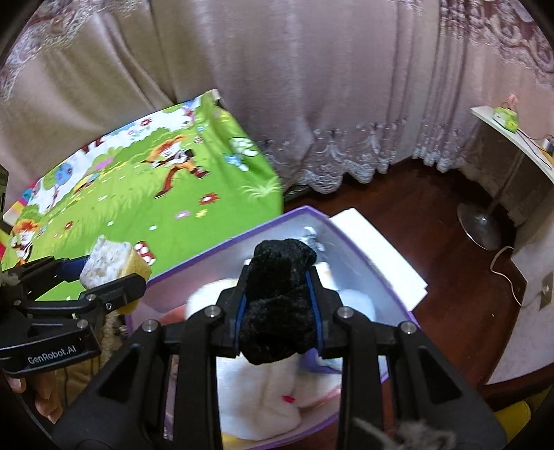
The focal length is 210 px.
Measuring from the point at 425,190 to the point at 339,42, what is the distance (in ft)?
3.660

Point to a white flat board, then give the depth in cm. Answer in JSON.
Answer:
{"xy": [377, 249], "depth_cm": 39.1}

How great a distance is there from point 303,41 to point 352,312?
2.505 ft

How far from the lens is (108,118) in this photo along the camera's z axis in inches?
19.52

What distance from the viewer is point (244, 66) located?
541 mm

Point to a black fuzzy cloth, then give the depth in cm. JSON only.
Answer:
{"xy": [277, 312], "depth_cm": 8.6}

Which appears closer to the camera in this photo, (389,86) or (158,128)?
(158,128)

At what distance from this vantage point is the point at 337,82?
653 millimetres

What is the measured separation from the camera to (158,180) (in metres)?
0.397

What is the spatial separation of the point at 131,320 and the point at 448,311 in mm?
1143

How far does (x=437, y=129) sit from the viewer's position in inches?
42.00

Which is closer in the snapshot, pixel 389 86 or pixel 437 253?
pixel 389 86

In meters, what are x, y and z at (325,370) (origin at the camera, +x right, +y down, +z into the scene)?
(0.053, 0.177, 0.195)

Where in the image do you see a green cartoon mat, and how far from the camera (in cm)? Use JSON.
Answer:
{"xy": [156, 194], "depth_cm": 36.5}

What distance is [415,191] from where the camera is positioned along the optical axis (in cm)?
120.0

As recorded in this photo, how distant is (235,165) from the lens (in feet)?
1.274

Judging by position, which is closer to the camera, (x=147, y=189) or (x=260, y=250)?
(x=260, y=250)

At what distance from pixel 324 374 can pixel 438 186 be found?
1.549m

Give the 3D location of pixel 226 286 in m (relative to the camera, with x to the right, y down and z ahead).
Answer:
(-0.059, 0.077, 0.222)

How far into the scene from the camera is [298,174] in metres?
1.008
